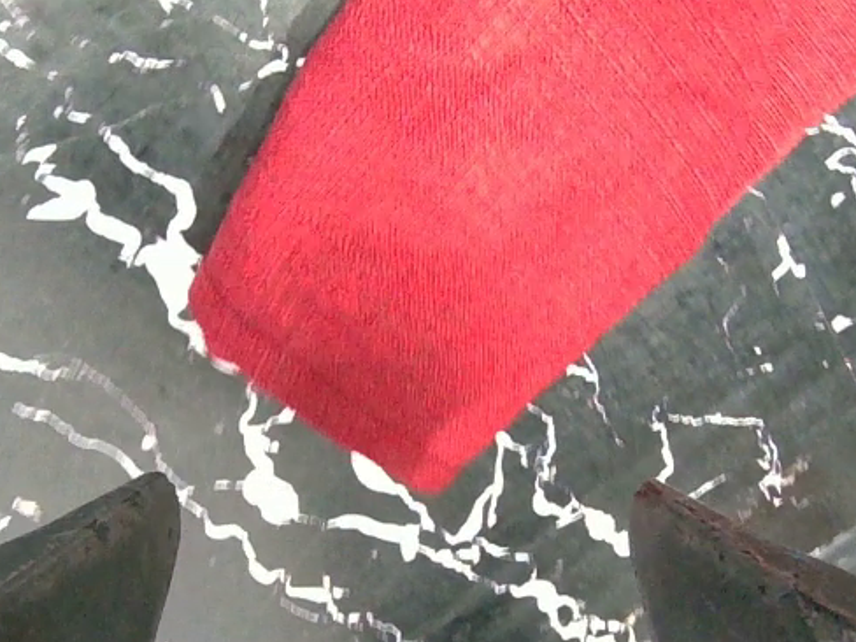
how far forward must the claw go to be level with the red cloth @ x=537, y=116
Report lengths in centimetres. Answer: approx. 5.5 centimetres
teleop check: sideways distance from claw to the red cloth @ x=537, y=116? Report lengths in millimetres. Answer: right by 27 millimetres
